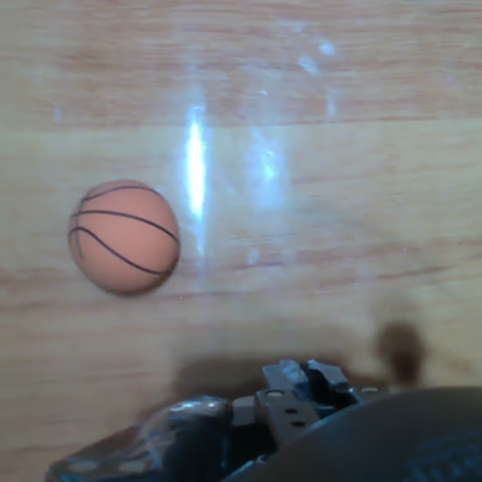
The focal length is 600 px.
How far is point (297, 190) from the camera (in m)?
0.36
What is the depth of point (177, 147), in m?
0.37
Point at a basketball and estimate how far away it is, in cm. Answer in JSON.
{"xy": [123, 226], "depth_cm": 30.8}
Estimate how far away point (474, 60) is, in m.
0.36
